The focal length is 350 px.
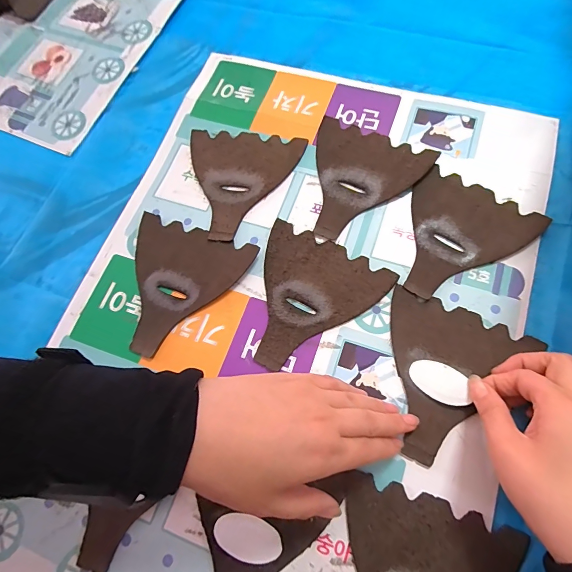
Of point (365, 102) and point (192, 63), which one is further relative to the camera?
point (192, 63)

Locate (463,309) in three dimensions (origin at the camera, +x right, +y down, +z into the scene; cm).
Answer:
(15.1, 2.0, 28.2)

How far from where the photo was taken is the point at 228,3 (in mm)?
434

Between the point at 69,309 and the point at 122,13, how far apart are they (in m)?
0.389

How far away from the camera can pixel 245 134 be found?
376mm

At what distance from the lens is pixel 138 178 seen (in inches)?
14.96

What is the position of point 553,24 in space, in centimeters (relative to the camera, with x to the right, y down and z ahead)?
(28.6, -27.9, 35.4)

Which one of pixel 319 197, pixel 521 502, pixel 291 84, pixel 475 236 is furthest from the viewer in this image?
pixel 291 84

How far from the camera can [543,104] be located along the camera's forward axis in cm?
33.8

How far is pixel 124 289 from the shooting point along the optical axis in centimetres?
33.5

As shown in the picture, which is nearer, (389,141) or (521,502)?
(521,502)

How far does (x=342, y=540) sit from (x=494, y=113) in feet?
1.344

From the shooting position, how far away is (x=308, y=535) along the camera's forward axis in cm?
24.9

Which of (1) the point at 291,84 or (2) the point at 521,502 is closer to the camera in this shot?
(2) the point at 521,502

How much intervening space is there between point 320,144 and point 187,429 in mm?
296

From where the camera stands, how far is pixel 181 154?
37.8 centimetres

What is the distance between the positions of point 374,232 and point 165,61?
323 mm

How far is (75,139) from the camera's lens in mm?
407

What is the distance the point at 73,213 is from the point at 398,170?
32.9 cm

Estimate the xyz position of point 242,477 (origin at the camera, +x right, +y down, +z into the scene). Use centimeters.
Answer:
(-2.2, 9.9, 18.1)

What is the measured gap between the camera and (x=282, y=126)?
1.219ft

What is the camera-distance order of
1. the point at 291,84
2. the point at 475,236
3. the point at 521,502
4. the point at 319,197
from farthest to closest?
the point at 291,84 > the point at 319,197 > the point at 475,236 > the point at 521,502

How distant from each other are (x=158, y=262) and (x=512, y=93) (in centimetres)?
40.0
